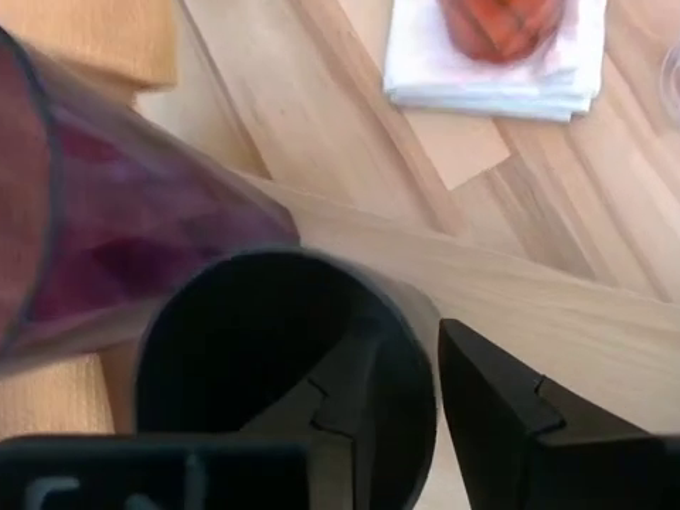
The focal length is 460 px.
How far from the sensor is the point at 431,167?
0.276 meters

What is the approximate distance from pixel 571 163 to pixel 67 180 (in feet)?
0.809

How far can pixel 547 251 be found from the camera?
0.252 meters

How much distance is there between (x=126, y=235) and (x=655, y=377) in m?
0.222

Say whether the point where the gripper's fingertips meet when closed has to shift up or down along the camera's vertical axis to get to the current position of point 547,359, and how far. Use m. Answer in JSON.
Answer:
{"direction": "down", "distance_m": 0.031}

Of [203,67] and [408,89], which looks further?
[203,67]

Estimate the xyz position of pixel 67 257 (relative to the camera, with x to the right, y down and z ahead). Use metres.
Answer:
(-0.057, 0.000, 0.099)

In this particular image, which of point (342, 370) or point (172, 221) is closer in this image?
point (342, 370)

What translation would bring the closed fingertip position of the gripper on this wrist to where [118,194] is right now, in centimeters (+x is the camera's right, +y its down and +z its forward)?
(-7.1, -3.4, 0.4)

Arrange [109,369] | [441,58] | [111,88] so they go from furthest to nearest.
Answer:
[441,58], [109,369], [111,88]

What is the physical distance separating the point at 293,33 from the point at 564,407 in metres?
0.310

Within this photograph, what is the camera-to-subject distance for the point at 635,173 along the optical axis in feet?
0.791

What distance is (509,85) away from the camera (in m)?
0.258

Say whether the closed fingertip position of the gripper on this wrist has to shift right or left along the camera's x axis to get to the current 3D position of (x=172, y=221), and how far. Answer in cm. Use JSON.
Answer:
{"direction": "left", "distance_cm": 6.6}

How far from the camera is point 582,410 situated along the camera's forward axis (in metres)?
0.062

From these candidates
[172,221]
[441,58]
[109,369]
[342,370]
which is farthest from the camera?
[441,58]

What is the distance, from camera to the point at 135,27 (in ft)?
0.599

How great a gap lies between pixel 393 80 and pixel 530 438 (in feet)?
0.851

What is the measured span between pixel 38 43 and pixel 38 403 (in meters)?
0.152

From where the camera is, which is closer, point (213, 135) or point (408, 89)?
point (408, 89)

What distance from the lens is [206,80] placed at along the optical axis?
32.5cm

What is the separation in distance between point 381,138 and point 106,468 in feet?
0.885

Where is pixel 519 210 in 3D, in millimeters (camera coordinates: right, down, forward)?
(105, -26, 258)

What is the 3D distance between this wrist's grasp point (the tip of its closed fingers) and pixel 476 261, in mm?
129

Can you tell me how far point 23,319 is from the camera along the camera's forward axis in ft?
0.312

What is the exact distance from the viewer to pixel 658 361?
0.198m

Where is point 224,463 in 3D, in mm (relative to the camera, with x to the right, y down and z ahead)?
(-9, 16, 35)
